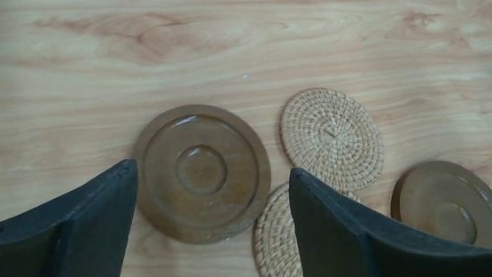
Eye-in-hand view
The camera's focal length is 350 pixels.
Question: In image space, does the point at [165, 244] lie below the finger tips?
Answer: yes

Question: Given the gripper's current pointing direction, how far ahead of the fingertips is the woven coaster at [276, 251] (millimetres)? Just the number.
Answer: 15

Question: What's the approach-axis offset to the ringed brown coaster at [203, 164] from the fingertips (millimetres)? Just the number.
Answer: 71

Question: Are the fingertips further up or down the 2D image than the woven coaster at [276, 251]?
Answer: up

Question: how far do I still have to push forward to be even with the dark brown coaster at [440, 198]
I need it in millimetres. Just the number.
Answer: 68

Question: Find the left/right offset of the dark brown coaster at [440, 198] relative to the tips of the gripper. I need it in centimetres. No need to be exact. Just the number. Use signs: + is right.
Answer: 20

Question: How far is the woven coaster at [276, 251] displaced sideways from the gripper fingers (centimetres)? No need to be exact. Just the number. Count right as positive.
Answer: 5

